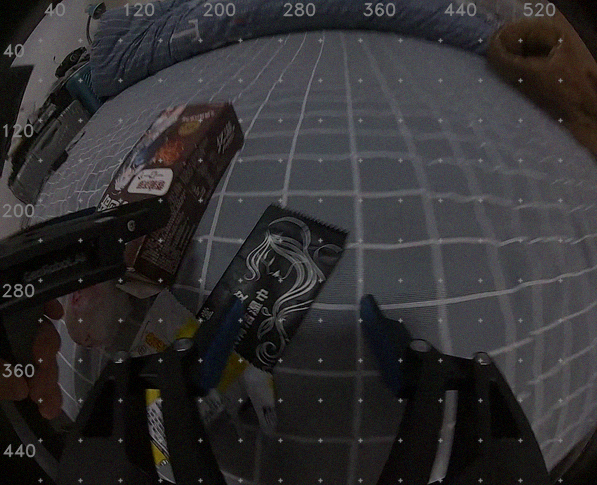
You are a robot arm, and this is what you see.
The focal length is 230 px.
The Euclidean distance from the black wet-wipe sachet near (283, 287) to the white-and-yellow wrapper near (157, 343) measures 3.7 inches.
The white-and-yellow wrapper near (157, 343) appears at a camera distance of 4.6 inches.
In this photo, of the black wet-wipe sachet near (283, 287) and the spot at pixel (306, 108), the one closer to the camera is the black wet-wipe sachet near (283, 287).
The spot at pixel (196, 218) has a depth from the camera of 6.3 inches.
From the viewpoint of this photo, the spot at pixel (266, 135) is 7.8 inches away.
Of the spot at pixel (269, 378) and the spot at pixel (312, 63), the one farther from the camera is the spot at pixel (312, 63).
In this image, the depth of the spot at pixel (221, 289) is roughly 5.3 inches.
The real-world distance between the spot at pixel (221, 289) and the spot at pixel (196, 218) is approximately 2.4 inches.
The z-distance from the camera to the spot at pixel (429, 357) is 2.5 inches.
